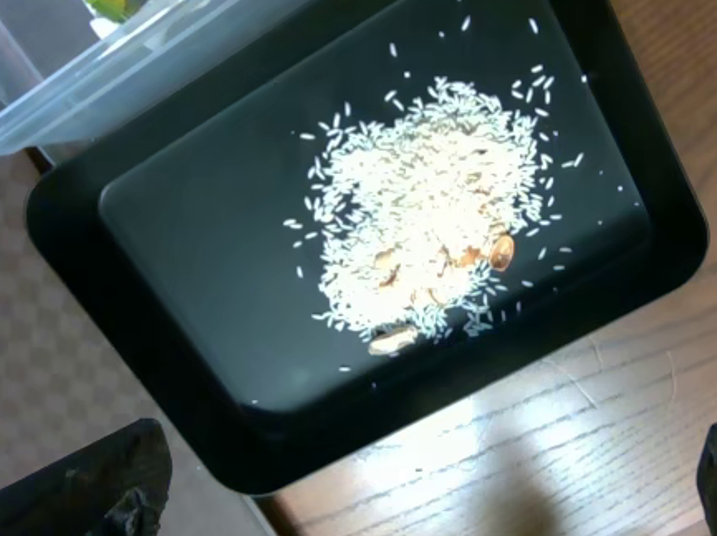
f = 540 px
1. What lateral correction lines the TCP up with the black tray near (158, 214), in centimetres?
Maybe 14.0 centimetres to the left.
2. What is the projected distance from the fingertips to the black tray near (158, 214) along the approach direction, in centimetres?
It's 19.1 centimetres.
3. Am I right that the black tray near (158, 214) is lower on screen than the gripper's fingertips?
No.
